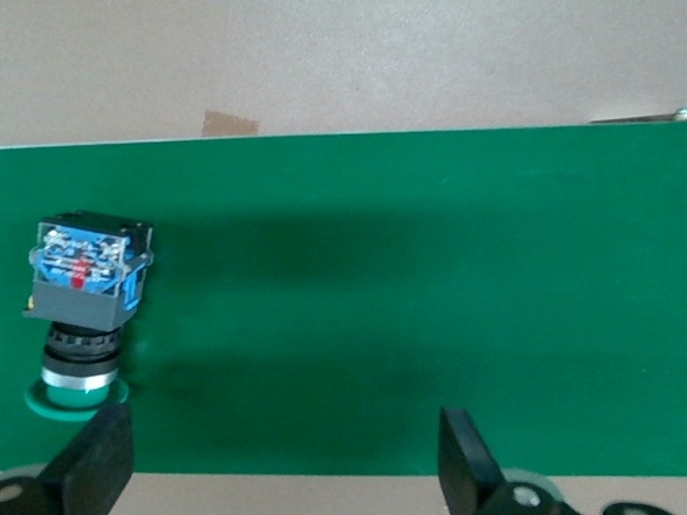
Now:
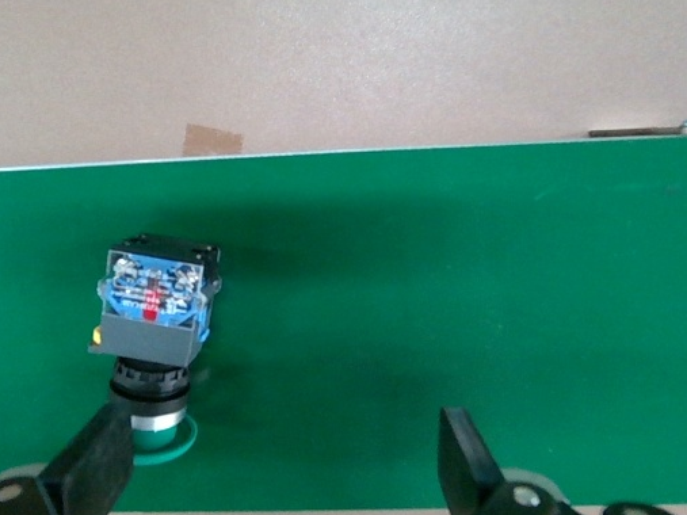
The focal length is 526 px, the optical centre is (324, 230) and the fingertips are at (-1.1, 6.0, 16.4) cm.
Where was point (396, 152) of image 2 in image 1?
[383, 135]
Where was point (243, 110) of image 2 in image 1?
[259, 98]
